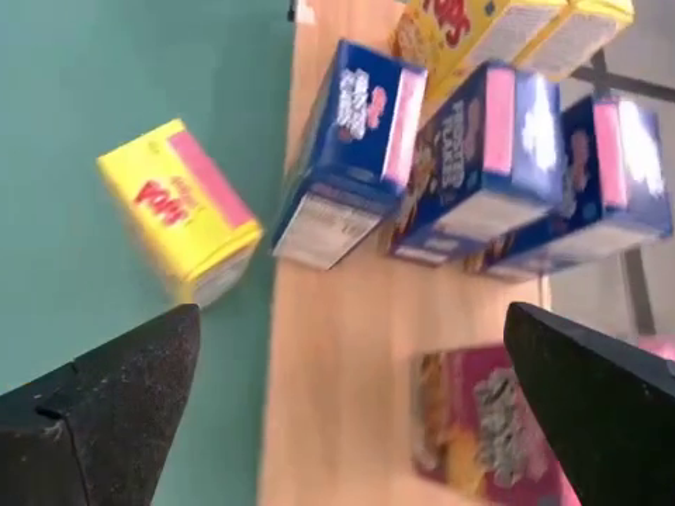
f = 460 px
**Question:** How much extra depth does the spot at (35, 40) have over the spot at (90, 467)? I need it in inches. Reply in plain English.
**Answer:** Close to 10.3 inches.

**Question:** What distance is there between the spot at (35, 40) and the spot at (66, 193)? I need it in inches. Reply in plain English.
**Answer:** Just about 4.7 inches.

**Question:** Which is nearest the camera out of the spot at (66, 193) and the spot at (657, 169)? Reply in plain English.
**Answer:** Should be the spot at (657, 169).

**Question:** Give the depth of the spot at (255, 208) relative to the camera. I need it in inches. Reply in plain English.
**Answer:** Its depth is about 13.8 inches.

**Question:** How long would a straight line from the spot at (90, 467) to the spot at (409, 381) be? I need it in inches. Reply in plain English.
**Answer:** Around 10.5 inches, point to point.

**Question:** Estimate the distance from the camera to the spot at (161, 113). I need it in inches. Reply in plain English.
**Answer:** That's 13.6 inches.

**Question:** The spot at (255, 208) is how far from the spot at (161, 113)? I need it in inches. Reply in plain English.
**Answer:** Just about 4.0 inches.

**Question:** What's the camera depth reading for the spot at (409, 381)? I need it in inches. Reply in plain English.
**Answer:** Maybe 12.2 inches.

